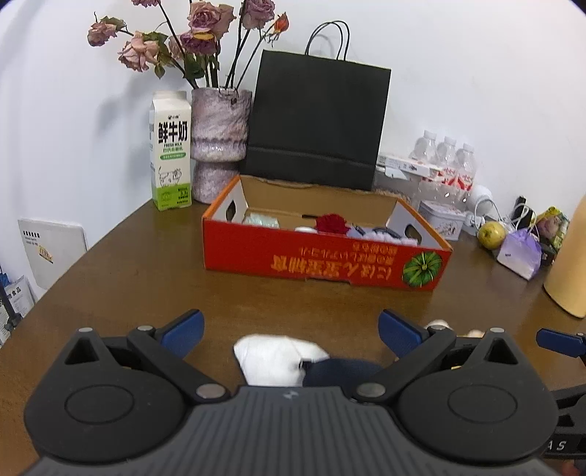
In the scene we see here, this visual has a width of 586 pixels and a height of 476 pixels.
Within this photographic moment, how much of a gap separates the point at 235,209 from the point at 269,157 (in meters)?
0.14

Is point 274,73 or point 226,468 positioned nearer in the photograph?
point 226,468

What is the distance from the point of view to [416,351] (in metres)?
0.08

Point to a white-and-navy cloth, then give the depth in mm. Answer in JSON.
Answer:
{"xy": [282, 359], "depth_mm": 210}

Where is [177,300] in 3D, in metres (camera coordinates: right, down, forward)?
(-0.127, 0.063, 0.282)

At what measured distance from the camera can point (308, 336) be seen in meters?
0.26

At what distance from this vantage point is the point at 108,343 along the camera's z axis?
0.08 metres

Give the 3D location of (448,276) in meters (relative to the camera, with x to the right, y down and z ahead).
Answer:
(0.263, 0.055, 0.400)

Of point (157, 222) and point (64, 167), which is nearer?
point (157, 222)

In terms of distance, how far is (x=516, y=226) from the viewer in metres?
0.56

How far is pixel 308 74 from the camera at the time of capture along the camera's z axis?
0.44m

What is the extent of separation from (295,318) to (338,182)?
324 mm

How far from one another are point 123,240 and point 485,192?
2.659 ft

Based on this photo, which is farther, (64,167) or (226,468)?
(64,167)

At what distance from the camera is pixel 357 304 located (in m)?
0.32

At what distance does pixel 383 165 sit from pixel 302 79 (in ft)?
0.77

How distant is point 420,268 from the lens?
0.33m

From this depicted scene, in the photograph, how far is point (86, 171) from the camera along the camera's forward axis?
616mm
